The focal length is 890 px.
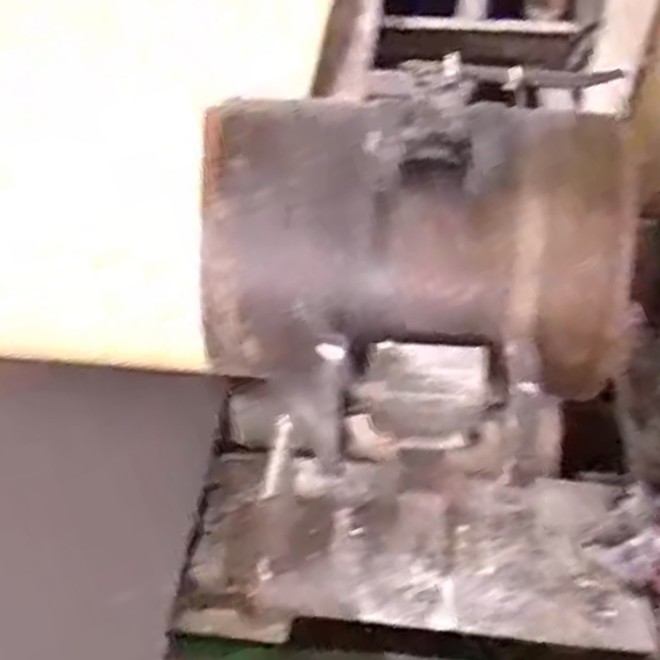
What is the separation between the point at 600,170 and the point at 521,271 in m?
0.10

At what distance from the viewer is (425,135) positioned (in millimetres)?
618

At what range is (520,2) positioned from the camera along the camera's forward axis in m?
1.97

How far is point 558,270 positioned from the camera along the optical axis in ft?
2.18

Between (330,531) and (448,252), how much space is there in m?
0.25

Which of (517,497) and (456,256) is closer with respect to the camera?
(456,256)

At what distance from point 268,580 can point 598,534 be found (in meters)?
0.26

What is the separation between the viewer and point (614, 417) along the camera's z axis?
2.828 ft

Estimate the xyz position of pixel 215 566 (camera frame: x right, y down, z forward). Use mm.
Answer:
(-91, 189, 704)

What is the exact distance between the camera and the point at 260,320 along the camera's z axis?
69.6cm

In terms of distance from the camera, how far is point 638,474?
2.600 ft

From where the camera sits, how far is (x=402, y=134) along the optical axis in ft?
2.04

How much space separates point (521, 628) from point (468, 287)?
0.26 meters

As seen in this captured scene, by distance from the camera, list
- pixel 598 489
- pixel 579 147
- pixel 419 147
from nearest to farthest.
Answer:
pixel 419 147 < pixel 579 147 < pixel 598 489

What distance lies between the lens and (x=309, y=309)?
68.5 cm

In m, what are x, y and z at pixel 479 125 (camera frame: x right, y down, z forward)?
(0.100, -0.136, 0.607)

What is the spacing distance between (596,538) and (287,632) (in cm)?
24.9

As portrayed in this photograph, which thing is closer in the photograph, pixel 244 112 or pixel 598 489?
pixel 244 112

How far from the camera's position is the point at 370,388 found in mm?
638

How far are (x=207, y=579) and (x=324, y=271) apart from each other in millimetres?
260

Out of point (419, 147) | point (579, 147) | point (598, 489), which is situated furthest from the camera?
point (598, 489)

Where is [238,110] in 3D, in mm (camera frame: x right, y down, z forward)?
(-66, -159, 654)

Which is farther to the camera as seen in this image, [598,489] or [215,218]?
[598,489]
